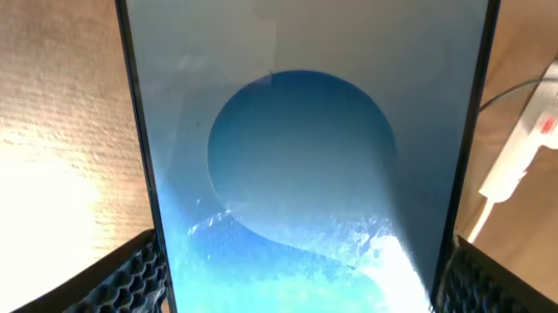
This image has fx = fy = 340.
For a straight-on approach to the phone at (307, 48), shift the end effector 0.1 cm right and 5.7 cm up.
